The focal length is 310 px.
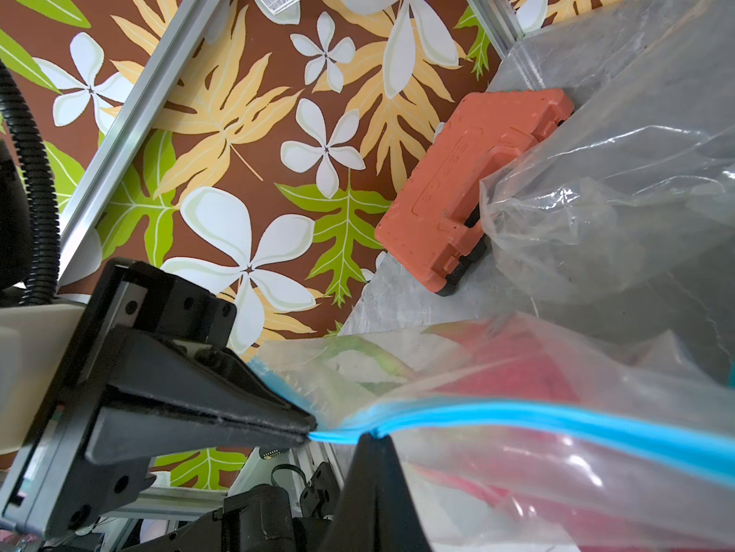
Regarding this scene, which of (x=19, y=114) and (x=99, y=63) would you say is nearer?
(x=19, y=114)

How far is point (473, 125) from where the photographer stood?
0.445 meters

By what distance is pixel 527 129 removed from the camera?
0.363 metres

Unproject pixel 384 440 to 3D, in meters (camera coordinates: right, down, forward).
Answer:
(0.005, 0.044, 0.088)

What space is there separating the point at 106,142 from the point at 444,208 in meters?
0.426

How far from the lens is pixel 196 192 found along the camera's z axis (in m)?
0.462

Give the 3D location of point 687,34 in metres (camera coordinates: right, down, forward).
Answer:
(0.190, -0.134, 0.180)

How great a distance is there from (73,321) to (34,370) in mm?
22

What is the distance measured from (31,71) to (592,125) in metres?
0.564

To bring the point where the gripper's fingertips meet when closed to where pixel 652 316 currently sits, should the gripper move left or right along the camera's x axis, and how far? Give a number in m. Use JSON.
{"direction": "right", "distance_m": 0.231}

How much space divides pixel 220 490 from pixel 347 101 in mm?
742

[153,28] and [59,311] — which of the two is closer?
[59,311]

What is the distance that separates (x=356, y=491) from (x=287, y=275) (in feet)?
1.696

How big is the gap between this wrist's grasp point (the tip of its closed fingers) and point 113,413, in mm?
101

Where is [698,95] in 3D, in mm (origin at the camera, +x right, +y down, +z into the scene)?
(182, -93, 167)

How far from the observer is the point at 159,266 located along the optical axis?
1.544 ft

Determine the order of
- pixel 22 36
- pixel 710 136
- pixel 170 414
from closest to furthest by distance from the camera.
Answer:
pixel 170 414 < pixel 710 136 < pixel 22 36

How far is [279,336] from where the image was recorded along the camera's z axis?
597mm

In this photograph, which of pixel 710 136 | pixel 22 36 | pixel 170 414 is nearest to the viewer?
pixel 170 414

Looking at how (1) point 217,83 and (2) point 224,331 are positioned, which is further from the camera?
(1) point 217,83

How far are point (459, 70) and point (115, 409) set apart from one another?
68.1 cm

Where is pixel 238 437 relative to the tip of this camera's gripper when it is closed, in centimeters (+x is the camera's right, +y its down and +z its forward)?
(-5.5, 1.1, 3.2)

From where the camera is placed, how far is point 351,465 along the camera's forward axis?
7.9 cm

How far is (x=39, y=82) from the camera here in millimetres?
359

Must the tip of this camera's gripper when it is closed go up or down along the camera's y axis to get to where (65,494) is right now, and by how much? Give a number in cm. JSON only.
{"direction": "down", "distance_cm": 2.3}

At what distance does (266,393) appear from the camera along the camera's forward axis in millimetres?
154

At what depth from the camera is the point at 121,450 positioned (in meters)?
0.118
